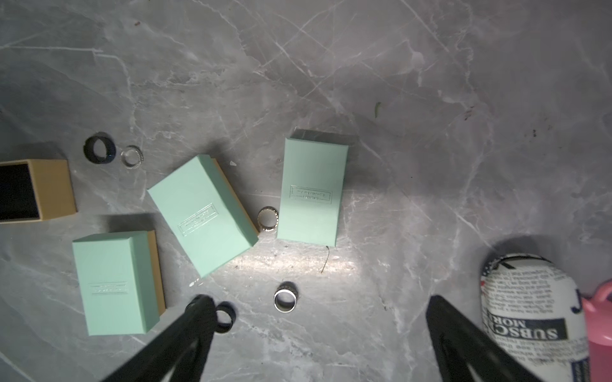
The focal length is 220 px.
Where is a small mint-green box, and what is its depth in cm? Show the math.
Position in the image: (115, 259)
Edges: (112, 233), (127, 334)
Size in the image = √((127 - 112)² + (334 - 233)²) = 102 px
Physical size ≈ 8.2 cm
Distance from the camera = focal length × physical size / size in the image = 220 × 8.2 / 102 = 17.7 cm
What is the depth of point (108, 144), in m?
0.198
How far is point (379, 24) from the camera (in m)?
0.175
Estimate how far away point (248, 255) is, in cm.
20.2
